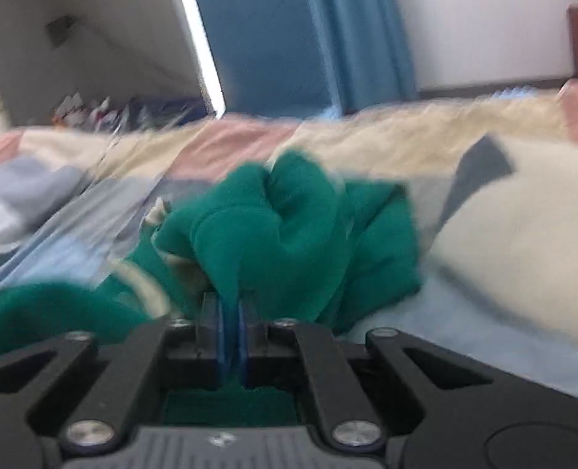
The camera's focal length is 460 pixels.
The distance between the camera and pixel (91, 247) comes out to 63 cm.
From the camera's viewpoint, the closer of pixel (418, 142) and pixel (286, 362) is pixel (286, 362).
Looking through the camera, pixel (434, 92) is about 215 cm away.
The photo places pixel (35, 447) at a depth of 5 cm.
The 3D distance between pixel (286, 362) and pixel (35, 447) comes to 6 cm.
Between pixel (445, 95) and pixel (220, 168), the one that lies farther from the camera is pixel (445, 95).
